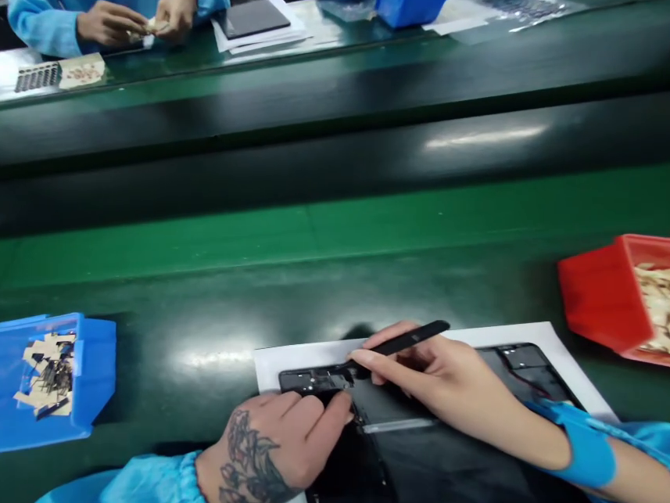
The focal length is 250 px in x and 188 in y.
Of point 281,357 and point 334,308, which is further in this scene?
point 334,308

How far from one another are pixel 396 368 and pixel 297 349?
0.091m

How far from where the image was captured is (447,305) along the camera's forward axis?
316 millimetres

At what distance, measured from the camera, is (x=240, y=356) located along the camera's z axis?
0.774 ft

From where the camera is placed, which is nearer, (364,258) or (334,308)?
(334,308)

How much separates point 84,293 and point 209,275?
0.554ft

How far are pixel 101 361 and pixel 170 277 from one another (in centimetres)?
13.5

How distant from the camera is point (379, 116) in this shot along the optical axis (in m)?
0.601

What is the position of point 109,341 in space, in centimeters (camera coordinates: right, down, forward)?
(-23.4, 12.9, 20.1)

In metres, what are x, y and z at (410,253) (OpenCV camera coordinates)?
(0.083, 0.004, 0.345)

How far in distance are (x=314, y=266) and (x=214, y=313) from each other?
0.458 feet

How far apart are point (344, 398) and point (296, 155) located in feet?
1.665

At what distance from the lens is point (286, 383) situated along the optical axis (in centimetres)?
23.3

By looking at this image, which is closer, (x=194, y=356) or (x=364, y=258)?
(x=194, y=356)

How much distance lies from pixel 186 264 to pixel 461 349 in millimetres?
287

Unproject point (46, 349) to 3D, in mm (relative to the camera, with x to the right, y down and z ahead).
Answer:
(-316, 148, 187)

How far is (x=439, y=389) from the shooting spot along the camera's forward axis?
202 mm

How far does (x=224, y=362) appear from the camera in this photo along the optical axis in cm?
23.1

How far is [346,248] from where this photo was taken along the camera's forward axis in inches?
13.17

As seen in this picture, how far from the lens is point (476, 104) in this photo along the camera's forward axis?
77.0cm

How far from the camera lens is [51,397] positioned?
0.166m
